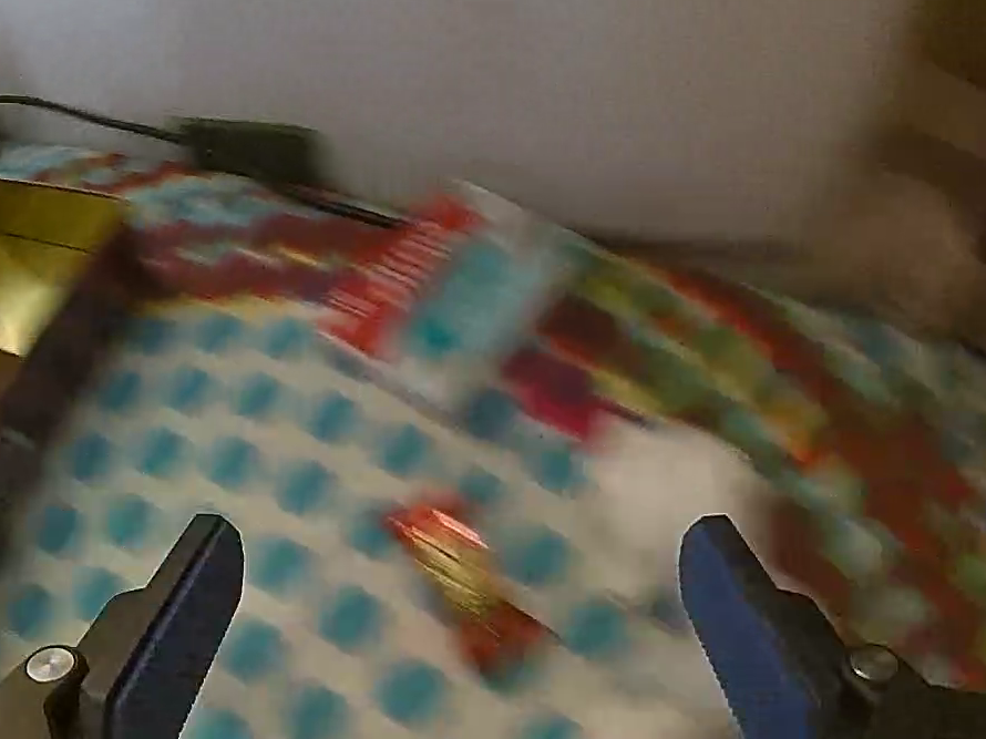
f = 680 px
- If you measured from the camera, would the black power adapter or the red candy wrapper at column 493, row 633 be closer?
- The red candy wrapper.
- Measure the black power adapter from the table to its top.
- 1 in.
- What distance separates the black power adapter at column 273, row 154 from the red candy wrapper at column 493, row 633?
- 11 in.
